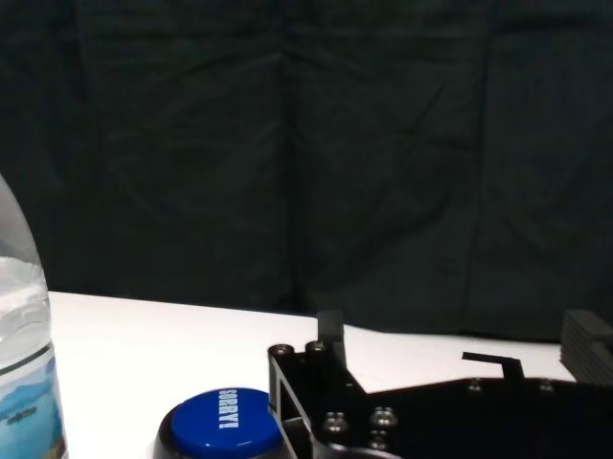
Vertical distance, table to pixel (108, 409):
0 inches
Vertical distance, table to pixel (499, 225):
4 inches
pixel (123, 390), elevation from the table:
0 inches
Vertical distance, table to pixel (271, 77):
9 inches
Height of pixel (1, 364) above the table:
5 inches
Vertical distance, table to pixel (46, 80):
9 inches
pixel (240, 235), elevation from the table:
3 inches
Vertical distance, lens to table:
8 inches
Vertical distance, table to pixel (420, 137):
7 inches
